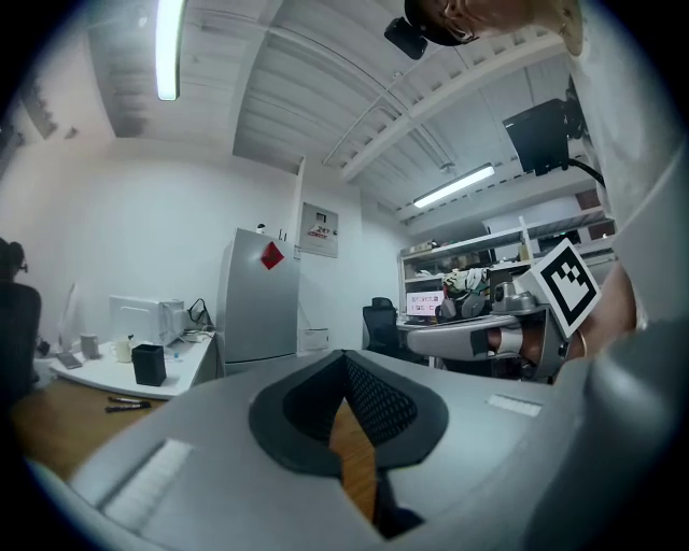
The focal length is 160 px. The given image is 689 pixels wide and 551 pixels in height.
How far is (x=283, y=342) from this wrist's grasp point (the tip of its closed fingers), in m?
1.133

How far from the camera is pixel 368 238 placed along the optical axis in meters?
2.579

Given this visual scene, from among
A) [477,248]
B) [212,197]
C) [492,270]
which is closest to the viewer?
[212,197]

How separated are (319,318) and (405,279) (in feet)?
6.066

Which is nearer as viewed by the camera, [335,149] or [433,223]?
[335,149]

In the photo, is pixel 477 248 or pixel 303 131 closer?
pixel 303 131

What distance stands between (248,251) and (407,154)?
2.210 m

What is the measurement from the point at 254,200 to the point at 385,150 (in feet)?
5.670

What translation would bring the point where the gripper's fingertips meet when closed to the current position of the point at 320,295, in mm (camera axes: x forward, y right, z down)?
(1566, -256, 170)

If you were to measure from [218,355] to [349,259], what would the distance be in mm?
1630

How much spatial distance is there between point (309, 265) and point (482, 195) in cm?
321.7

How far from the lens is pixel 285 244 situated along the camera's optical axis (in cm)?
116.2

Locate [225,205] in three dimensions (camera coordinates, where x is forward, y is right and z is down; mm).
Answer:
(1395, -1231, -720)

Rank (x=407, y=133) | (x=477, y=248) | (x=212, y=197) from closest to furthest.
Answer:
1. (x=212, y=197)
2. (x=407, y=133)
3. (x=477, y=248)

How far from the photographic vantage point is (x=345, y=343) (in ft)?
5.772

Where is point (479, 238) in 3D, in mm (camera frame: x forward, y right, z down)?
(1971, 2008, -532)

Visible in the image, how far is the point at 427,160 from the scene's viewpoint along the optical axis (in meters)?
1.841

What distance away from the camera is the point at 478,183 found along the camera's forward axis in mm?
2096

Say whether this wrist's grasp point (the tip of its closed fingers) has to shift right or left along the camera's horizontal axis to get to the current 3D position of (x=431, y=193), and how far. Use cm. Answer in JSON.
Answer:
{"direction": "right", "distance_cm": 119.1}

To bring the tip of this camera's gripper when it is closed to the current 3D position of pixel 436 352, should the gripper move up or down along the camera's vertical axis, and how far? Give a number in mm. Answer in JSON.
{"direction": "down", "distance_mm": 20}

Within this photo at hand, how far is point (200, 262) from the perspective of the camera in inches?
48.25

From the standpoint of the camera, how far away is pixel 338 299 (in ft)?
5.901

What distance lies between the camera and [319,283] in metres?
1.687

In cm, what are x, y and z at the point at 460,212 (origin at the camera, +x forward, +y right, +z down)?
(260.1, 221.0, -117.6)

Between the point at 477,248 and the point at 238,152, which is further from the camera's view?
the point at 477,248

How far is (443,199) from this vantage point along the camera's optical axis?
8.812 feet

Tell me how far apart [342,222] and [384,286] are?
50.79 inches
